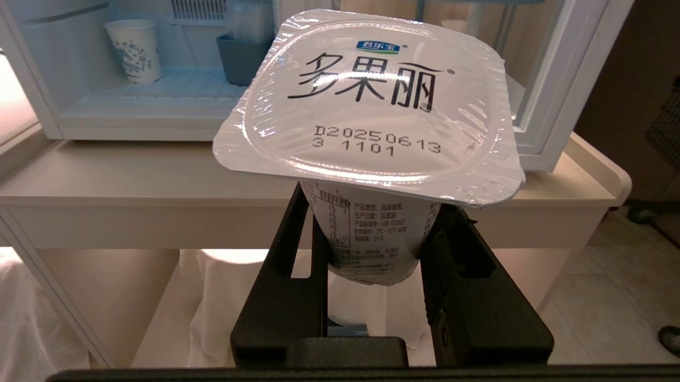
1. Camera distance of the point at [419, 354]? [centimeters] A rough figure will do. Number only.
81
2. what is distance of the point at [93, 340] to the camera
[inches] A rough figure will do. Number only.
26
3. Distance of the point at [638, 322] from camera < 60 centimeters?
nope
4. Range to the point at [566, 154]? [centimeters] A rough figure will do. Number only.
56
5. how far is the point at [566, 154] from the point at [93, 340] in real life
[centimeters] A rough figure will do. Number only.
90
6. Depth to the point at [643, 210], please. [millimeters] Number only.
1746
